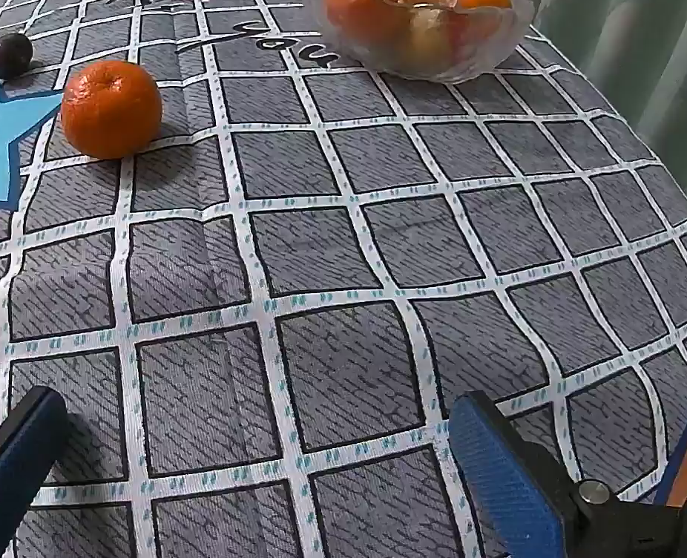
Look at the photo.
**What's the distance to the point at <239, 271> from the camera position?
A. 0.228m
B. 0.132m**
B

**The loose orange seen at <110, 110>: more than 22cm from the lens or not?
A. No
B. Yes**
A

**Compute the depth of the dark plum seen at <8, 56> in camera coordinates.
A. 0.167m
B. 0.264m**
A

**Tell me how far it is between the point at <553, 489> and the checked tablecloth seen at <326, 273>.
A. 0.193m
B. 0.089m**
B

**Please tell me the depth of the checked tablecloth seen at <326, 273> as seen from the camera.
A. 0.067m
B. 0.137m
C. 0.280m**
B

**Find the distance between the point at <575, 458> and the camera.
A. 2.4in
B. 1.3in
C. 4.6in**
C

